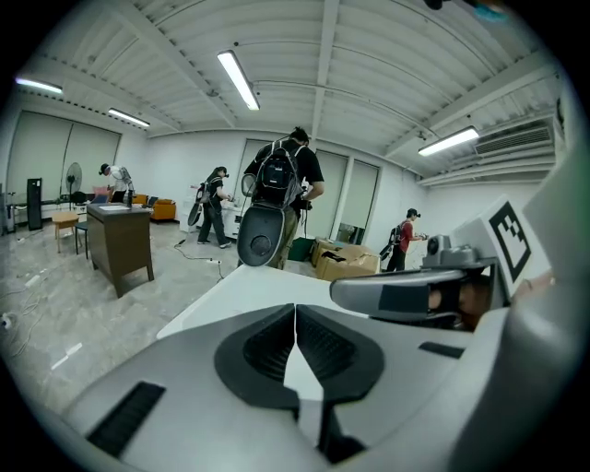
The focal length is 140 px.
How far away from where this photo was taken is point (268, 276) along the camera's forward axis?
0.878 meters

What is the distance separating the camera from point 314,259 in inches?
111.16

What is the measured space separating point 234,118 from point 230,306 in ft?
12.856

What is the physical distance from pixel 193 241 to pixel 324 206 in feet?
10.100

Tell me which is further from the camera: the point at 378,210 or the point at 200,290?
the point at 378,210

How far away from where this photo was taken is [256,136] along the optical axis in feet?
9.969

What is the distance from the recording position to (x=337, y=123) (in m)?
2.359

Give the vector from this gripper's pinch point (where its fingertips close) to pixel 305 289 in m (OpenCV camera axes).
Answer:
(0.063, 0.273, 0.700)

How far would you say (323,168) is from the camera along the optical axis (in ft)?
10.349

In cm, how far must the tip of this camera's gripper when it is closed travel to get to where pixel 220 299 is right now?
62.2

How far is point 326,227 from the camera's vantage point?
336.6 centimetres

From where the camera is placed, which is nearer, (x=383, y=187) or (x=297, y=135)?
(x=297, y=135)

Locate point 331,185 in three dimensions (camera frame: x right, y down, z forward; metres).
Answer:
(0.909, -1.229, 3.208)

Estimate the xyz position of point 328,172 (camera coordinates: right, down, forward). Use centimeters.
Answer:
(84.4, -154.7, 316.4)

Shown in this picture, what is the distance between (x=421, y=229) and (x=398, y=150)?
2.198 metres

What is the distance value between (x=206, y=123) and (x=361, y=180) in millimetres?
4384

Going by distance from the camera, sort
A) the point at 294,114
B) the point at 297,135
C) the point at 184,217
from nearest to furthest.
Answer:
1. the point at 297,135
2. the point at 294,114
3. the point at 184,217

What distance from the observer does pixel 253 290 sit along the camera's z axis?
69.2 cm

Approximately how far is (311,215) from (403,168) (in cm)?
280.2

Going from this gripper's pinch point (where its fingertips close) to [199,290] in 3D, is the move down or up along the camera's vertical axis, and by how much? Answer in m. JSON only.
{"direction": "down", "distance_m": 0.552}

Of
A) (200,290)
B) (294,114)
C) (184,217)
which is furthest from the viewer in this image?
(184,217)

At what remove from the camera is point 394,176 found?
2.935m

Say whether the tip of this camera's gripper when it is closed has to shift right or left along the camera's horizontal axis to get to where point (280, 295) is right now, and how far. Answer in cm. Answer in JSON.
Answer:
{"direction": "left", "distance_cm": 7.9}

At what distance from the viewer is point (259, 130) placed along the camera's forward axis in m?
2.845

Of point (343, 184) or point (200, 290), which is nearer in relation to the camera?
point (200, 290)

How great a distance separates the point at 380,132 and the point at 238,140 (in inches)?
131.17

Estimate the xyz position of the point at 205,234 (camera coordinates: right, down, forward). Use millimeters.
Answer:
(-1806, -33, 2556)
